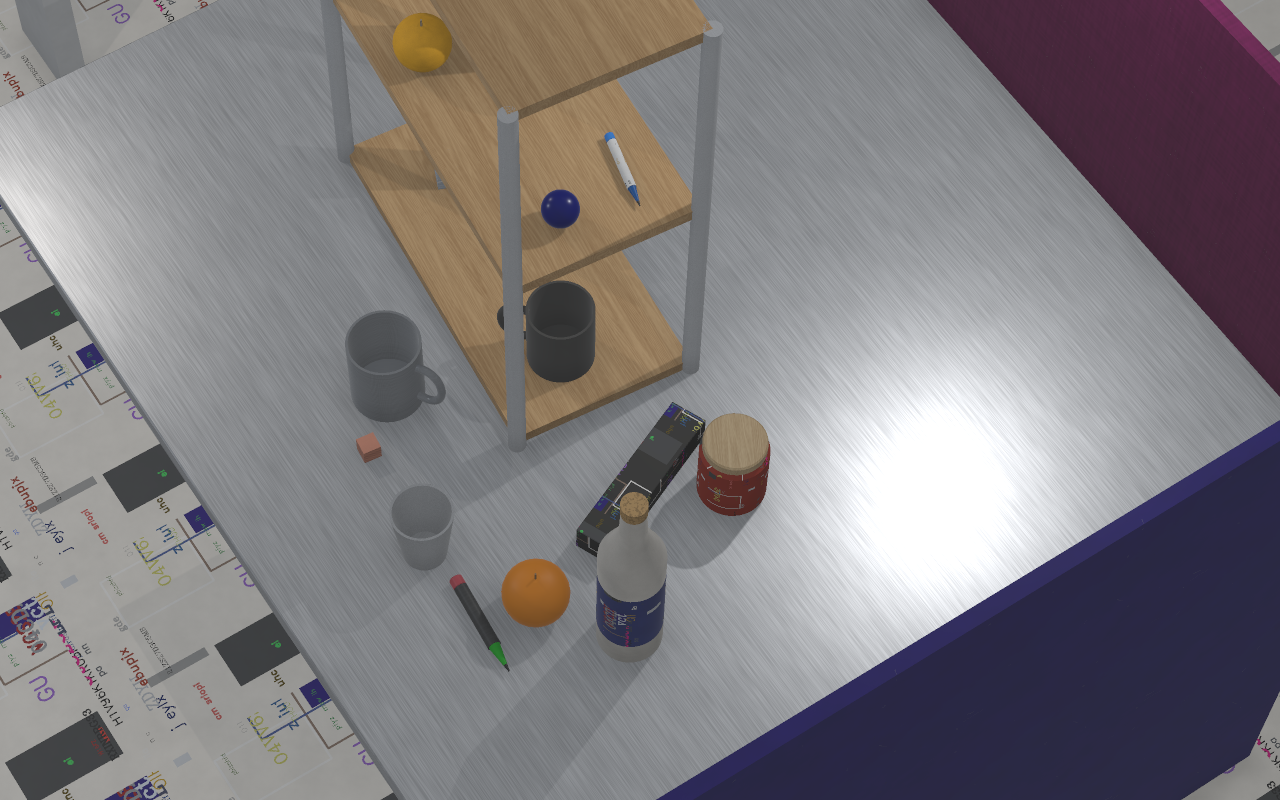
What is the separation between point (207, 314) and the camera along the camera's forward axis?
362.5cm

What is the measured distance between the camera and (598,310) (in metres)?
3.620

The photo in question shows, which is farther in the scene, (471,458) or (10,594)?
(10,594)

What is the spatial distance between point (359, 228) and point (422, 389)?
260 mm

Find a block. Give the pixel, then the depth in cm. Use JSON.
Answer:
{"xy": [368, 447], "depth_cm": 351.0}

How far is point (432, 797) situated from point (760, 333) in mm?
711

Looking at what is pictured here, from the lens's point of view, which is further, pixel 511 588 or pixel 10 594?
pixel 10 594

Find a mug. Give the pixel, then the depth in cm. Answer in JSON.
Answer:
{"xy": [388, 367], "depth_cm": 358.8}

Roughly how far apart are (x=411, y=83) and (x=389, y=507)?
478 millimetres

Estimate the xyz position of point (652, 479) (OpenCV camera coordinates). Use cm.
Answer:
(1.4, 9.2, 347.7)

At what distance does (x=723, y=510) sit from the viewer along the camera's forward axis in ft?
11.429

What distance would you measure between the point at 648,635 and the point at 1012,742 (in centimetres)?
45.4

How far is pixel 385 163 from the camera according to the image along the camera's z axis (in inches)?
146.60

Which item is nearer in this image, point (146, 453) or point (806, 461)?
point (806, 461)

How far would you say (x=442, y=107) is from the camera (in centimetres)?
337.6

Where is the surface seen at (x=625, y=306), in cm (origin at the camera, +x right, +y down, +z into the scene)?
(-1.7, -11.2, 362.4)

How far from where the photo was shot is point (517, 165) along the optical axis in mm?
3044

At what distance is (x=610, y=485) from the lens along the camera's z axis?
11.390 feet

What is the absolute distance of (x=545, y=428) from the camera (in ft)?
11.630
